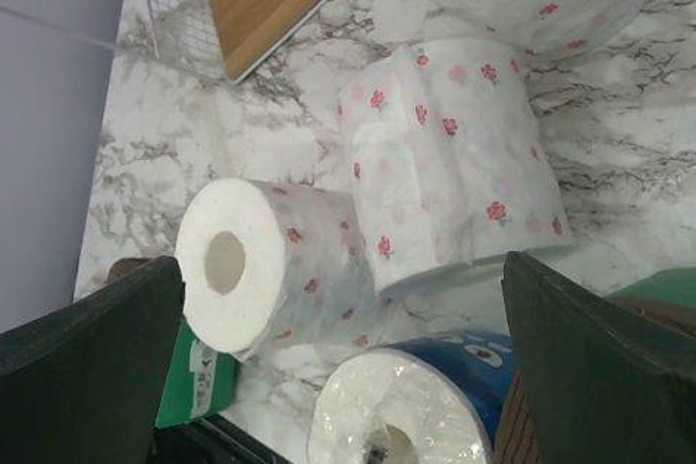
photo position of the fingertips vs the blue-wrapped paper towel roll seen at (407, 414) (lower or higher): Higher
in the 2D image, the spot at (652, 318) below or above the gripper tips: Below
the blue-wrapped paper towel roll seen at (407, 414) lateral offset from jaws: Right: 3 cm
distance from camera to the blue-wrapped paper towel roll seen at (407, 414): 27 cm
